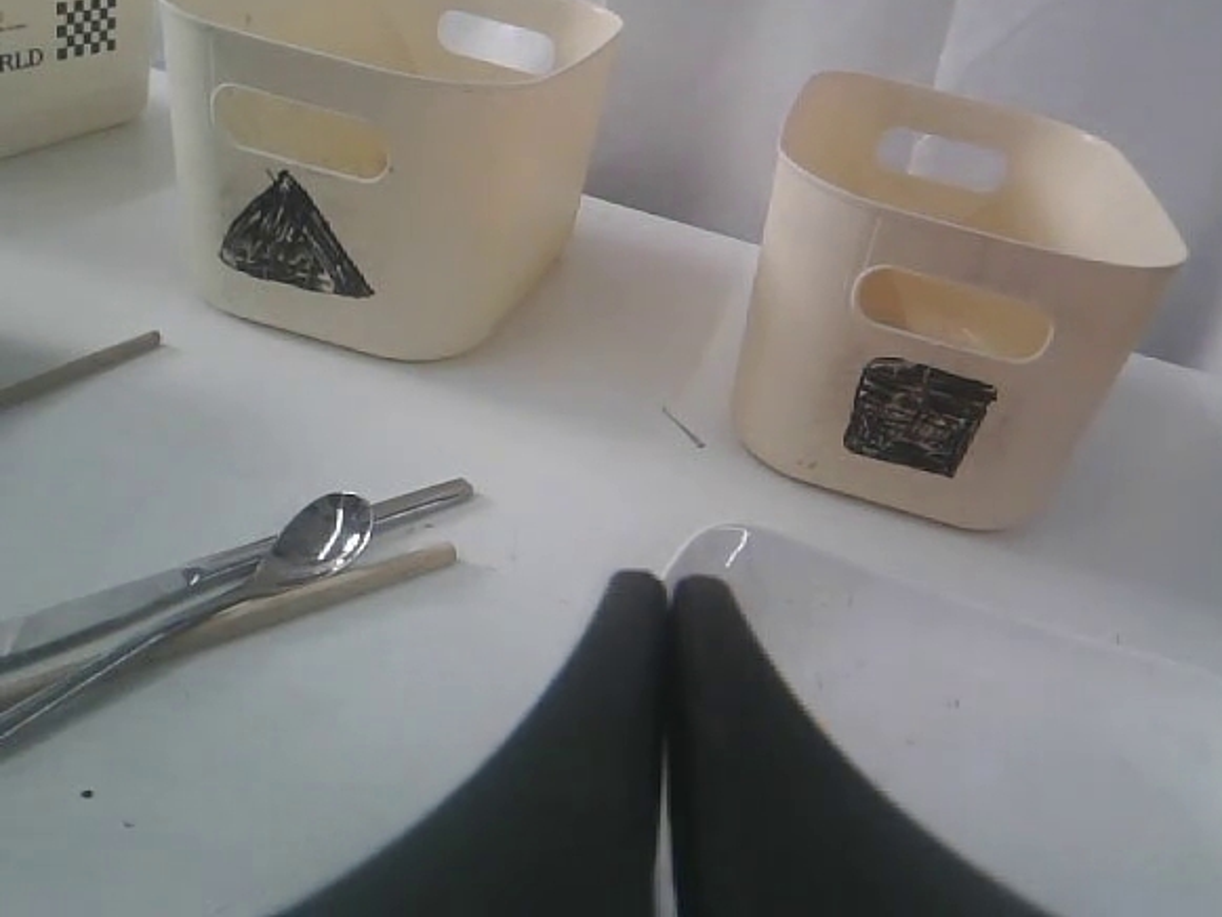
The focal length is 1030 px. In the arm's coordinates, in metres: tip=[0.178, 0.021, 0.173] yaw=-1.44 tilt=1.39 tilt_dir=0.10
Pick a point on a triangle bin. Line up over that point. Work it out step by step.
Triangle bin: pixel (381, 169)
Where the gripper would land: below the picture
Error right in the picture ≈ -0.114 m
Error up in the picture ≈ 0.369 m
Picture right, in the arm's axes = (cos(yaw), sin(yaw)) = (cos(-1.44), sin(-1.44)) = (0.130, -0.991)
Picture up, in the arm's axes = (-sin(yaw), cos(yaw)) = (0.991, 0.130)
Move = error right × picture right + error up × picture up = -0.114 × (0.130, -0.991) + 0.369 × (0.991, 0.130) = (0.351, 0.161) m
Target = tip + move = (0.178, 0.021) + (0.351, 0.161) = (0.529, 0.182) m
Length of the move = √(0.351² + 0.161²) = 0.386 m
Lined up before moving (within 0.02 m)? 0.386 ≥ 0.02, so no
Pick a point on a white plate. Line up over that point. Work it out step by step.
White plate: pixel (1010, 751)
Where the gripper would land: below the picture
Error right in the picture ≈ 0.156 m
Error up in the picture ≈ 0.162 m
Picture right, in the arm's axes = (cos(yaw), sin(yaw)) = (cos(-1.44), sin(-1.44)) = (0.130, -0.991)
Picture up, in the arm's axes = (-sin(yaw), cos(yaw)) = (0.991, 0.130)
Move = error right × picture right + error up × picture up = 0.156 × (0.130, -0.991) + 0.162 × (0.991, 0.130) = (0.181, -0.134) m
Target = tip + move = (0.178, 0.021) + (0.181, -0.134) = (0.359, -0.113) m
Length of the move = √(0.181² + (-0.134)²) = 0.225 m
Lined up before moving (within 0.02 m)? 0.225 ≥ 0.02, so no
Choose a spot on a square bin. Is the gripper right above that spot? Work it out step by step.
Square bin: pixel (947, 310)
Where the gripper would land: below the picture
Error right in the picture ≈ 0.140 m
Error up in the picture ≈ 0.308 m
Picture right, in the arm's axes = (cos(yaw), sin(yaw)) = (cos(-1.44), sin(-1.44)) = (0.130, -0.991)
Picture up, in the arm's axes = (-sin(yaw), cos(yaw)) = (0.991, 0.130)
Move = error right × picture right + error up × picture up = 0.140 × (0.130, -0.991) + 0.308 × (0.991, 0.130) = (0.323, -0.099) m
Target = tip + move = (0.178, 0.021) + (0.323, -0.099) = (0.501, -0.078) m
Length of the move = √(0.323² + (-0.099)²) = 0.338 m
Lined up (within 0.02 m)? 0.338 ≥ 0.02, so no
